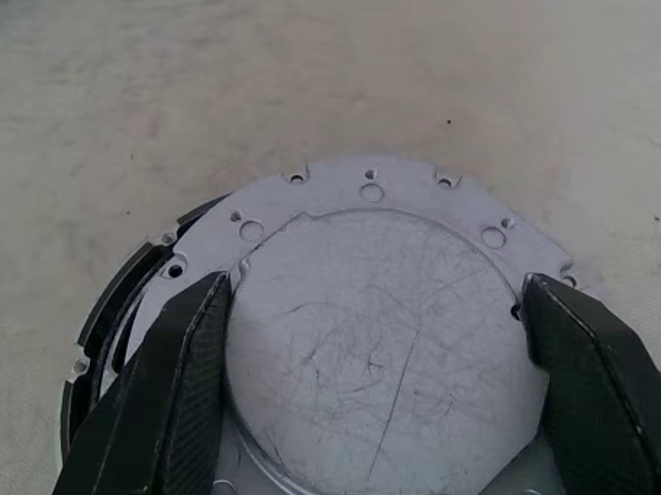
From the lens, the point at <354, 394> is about 9.4 cm away.
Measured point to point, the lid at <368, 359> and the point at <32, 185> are 13.0 cm apart.
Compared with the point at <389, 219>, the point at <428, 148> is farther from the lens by 5.9 cm.
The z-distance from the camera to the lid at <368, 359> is 9.7 cm.
